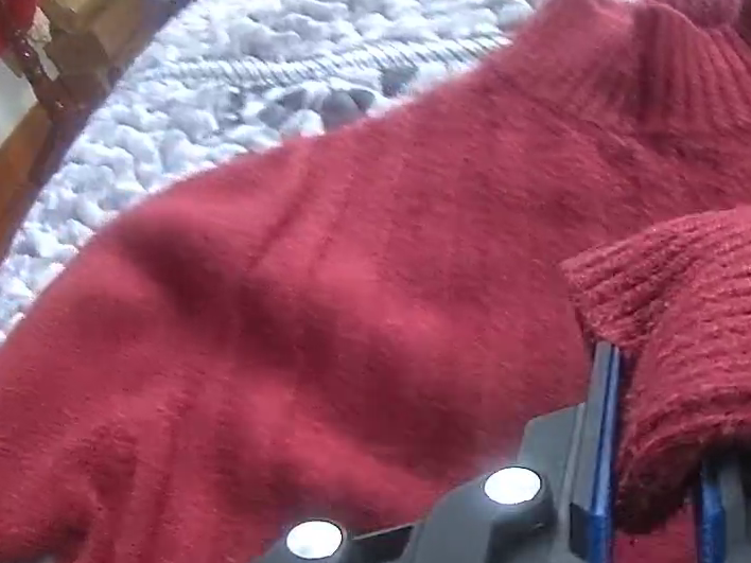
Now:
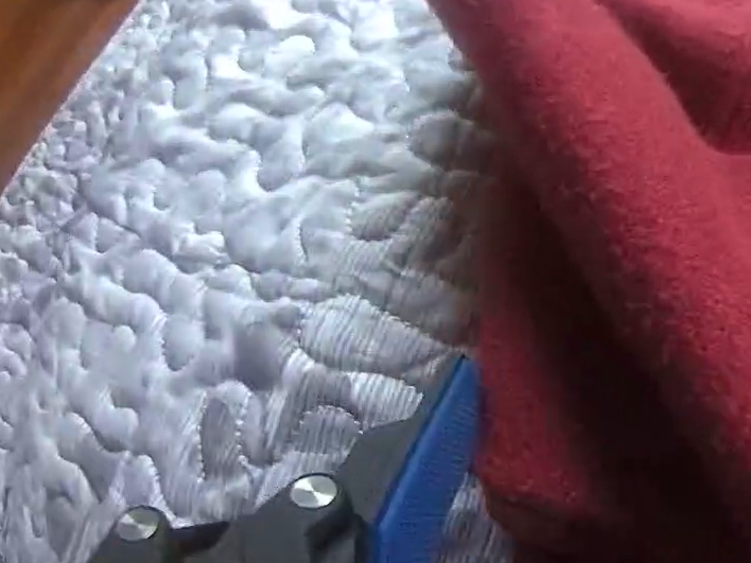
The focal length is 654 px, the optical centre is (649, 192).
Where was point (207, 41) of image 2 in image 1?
[11, 266]
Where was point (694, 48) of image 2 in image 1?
[200, 258]
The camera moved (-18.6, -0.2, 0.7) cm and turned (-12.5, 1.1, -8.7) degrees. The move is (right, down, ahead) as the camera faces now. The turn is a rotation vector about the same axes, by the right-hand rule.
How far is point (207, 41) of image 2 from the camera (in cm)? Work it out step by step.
Same point in image 1: (11, 266)
Lens distortion: too large to triangulate
Depth by eye ≈ 21.9 cm
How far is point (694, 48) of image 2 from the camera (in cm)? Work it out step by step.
Same point in image 1: (200, 258)
Lens distortion: too large to triangulate
Depth by eye ≈ 19.2 cm
